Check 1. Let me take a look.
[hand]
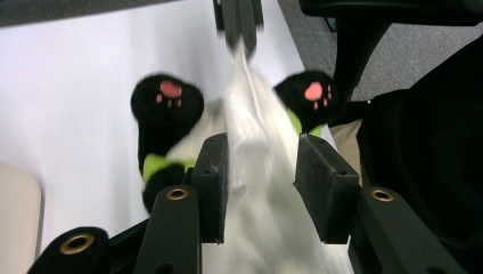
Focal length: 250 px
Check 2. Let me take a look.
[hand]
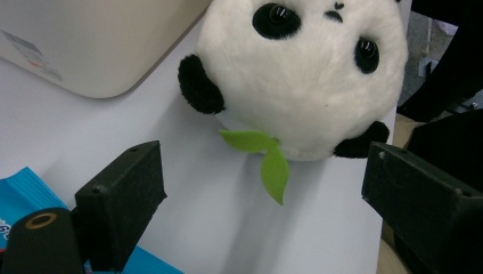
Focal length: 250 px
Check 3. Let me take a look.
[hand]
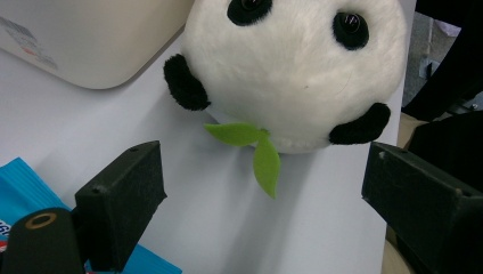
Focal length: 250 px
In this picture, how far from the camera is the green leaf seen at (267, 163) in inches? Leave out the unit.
5.9
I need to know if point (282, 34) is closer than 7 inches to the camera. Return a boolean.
true
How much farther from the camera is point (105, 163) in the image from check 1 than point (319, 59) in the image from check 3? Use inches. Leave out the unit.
6.0
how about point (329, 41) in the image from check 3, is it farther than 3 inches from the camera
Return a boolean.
true
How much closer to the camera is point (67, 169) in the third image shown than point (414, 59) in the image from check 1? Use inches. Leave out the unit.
40.7
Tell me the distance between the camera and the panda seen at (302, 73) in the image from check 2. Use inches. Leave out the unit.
4.8
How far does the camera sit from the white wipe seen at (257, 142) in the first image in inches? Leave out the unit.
5.0
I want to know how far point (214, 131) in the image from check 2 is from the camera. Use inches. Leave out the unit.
8.0
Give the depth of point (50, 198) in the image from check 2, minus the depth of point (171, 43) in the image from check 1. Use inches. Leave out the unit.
-8.0
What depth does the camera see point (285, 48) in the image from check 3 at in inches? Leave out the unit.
4.6
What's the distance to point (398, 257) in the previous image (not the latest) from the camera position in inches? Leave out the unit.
10.9
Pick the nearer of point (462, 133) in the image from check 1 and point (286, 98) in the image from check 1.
point (286, 98) in the image from check 1
